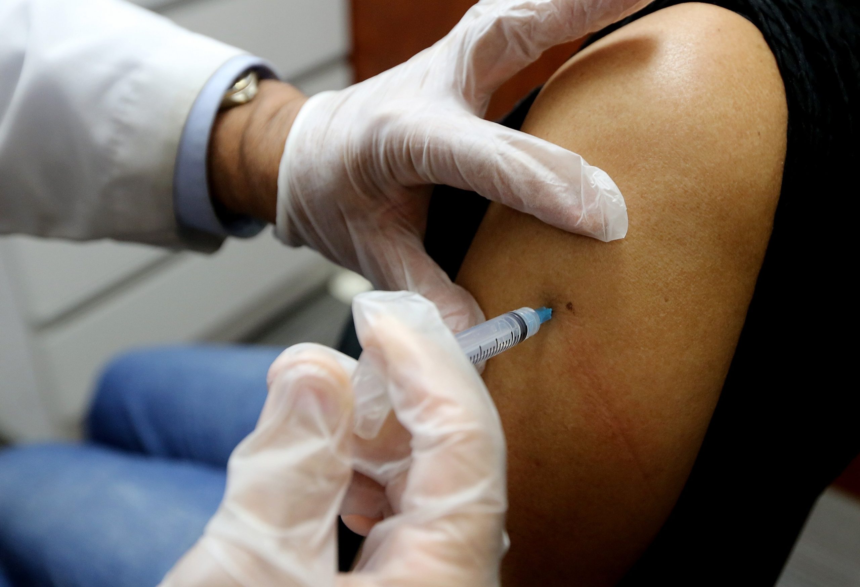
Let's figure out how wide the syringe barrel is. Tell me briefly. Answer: The syringe barrel: about 1.1 cm.
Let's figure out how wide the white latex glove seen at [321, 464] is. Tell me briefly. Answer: The white latex glove seen at [321, 464]: about 10.9 cm.
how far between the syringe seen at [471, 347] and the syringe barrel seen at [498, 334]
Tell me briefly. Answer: Approximately 1.2 cm.
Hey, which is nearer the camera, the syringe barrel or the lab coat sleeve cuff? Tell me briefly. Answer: That would be the syringe barrel.
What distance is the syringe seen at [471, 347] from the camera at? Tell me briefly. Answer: That's 33.0 cm.
